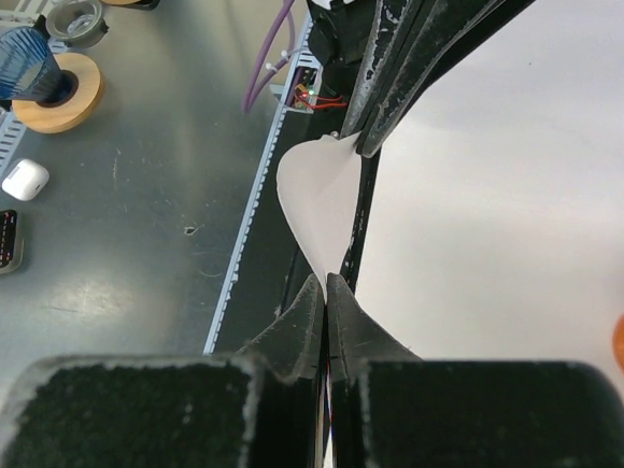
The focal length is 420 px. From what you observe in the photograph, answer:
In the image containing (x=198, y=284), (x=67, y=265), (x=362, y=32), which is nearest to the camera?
(x=362, y=32)

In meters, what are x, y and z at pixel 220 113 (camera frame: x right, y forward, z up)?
(-0.117, 0.541, 0.153)

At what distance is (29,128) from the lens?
57.1 centimetres

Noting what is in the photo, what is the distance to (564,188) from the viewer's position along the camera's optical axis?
0.449 m

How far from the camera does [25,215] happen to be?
0.524 meters

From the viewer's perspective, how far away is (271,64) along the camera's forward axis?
0.558m

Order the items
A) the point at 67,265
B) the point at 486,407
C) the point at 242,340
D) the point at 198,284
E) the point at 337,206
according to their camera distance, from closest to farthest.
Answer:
the point at 486,407
the point at 337,206
the point at 242,340
the point at 198,284
the point at 67,265

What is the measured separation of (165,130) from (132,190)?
0.291 ft

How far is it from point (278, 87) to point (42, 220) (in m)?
0.332

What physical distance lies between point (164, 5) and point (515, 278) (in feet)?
1.985

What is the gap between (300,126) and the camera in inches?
20.32

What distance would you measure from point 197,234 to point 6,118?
1.102 ft

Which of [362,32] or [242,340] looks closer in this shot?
[362,32]

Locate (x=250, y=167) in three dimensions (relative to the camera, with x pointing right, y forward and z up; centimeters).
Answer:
(-7.3, 50.7, 8.0)

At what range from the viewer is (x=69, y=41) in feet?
1.986

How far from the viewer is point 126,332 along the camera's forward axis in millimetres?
456

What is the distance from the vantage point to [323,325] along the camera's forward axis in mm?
99

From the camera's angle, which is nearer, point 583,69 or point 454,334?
point 454,334

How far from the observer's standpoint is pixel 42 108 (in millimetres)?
547

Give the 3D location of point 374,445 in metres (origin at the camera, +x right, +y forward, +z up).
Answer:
(0.005, 0.030, -0.015)

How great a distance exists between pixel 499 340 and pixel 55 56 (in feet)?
2.149

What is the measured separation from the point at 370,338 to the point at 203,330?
387 millimetres

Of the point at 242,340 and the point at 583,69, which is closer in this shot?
the point at 242,340
